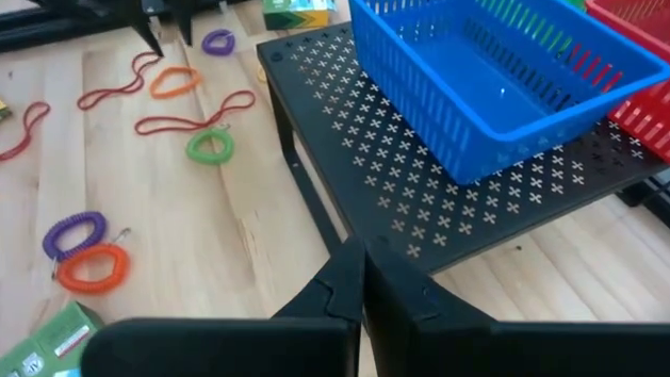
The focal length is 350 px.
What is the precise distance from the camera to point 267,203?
351 mm

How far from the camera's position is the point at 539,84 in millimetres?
227

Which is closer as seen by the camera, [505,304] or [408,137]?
[408,137]

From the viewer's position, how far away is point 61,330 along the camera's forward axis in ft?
0.839

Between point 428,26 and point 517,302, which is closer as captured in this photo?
point 428,26

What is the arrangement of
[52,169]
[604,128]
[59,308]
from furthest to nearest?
[52,169] > [59,308] > [604,128]

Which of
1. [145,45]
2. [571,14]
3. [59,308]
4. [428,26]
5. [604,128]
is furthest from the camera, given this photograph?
[145,45]

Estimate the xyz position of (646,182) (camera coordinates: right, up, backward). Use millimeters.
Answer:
(308, 6, -340)

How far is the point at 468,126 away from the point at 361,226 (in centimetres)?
7.2

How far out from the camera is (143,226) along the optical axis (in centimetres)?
33.5

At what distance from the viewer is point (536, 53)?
22.4cm

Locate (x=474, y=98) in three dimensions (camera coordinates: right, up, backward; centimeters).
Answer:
(9.6, 6.2, -23.8)

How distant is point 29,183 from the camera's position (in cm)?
36.3

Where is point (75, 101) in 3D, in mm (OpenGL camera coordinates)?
(-332, 111, -435)

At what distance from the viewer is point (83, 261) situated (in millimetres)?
313

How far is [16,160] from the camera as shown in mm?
382

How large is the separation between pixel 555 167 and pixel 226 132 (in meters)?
0.330

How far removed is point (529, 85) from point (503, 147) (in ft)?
0.375

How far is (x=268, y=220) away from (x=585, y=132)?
0.264 meters

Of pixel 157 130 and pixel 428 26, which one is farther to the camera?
pixel 157 130

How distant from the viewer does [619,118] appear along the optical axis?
21.7 centimetres

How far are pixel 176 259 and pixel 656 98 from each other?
1.204ft

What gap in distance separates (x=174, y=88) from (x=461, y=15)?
35.9 centimetres
